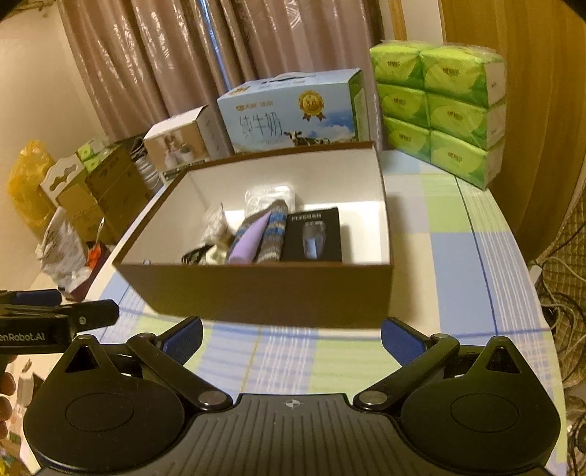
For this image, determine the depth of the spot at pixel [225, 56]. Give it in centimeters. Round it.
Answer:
around 107 centimetres
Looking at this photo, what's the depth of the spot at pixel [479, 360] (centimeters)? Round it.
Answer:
around 6 centimetres
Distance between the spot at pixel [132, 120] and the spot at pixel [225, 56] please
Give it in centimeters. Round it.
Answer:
around 83 centimetres
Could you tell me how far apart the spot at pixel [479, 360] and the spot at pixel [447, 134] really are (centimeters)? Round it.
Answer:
around 49 centimetres
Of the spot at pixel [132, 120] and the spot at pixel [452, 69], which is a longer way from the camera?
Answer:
the spot at pixel [132, 120]
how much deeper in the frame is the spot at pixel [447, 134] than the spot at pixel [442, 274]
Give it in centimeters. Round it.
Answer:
around 9 centimetres
